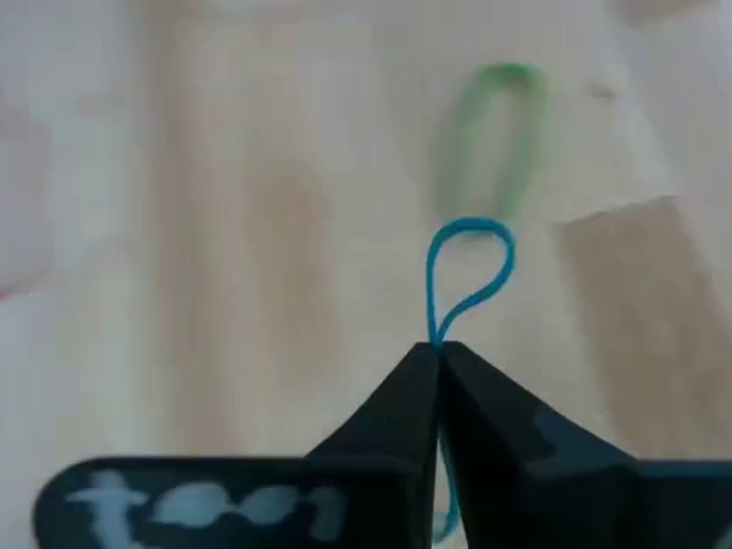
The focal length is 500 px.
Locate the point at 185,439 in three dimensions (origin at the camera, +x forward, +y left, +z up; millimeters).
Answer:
(189, 68, -62)

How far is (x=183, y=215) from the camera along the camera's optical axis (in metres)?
0.214

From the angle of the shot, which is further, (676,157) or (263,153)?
(263,153)

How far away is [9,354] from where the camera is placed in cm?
21.5

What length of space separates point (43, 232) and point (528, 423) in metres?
0.234

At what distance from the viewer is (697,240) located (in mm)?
166

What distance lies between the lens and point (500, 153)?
0.190m

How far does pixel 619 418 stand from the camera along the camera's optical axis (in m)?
0.158

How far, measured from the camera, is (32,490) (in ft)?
0.647

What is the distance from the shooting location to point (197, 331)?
0.199 m

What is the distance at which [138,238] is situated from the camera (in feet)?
0.709

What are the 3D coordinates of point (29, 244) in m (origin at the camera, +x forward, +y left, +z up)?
(0.228, 0.149, 0.013)

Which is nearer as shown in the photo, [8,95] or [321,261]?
[321,261]

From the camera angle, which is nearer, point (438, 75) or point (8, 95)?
point (438, 75)

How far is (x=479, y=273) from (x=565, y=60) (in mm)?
95

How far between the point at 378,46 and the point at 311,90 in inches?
1.38

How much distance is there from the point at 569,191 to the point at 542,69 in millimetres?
54
